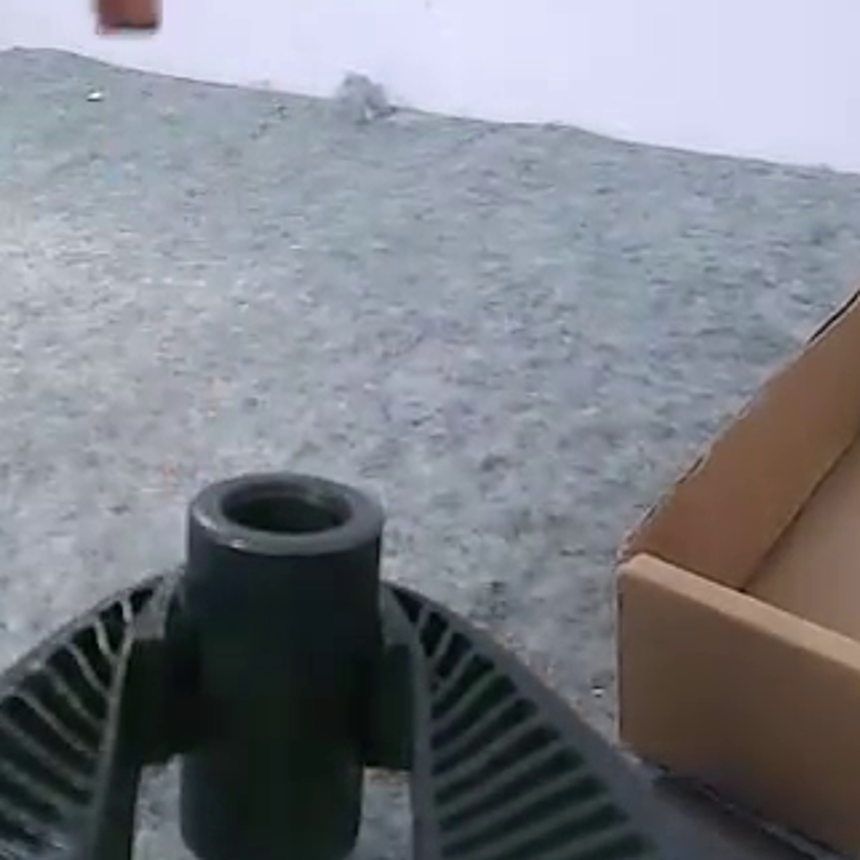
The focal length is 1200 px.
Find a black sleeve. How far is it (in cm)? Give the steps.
Location: (276, 677)
Opposite edges: (169, 678), (377, 675)
Size in the image = √((377 − 169)² + (678 − 675)²) = 208 px
Real size ≈ 2.0 cm
Distance = focal length × real size ÷ size in the image = 1200 × 2.0 ÷ 208 = 11.5 cm
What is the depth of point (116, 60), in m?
0.649
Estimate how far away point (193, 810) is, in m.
0.119
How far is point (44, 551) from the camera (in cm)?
27.2
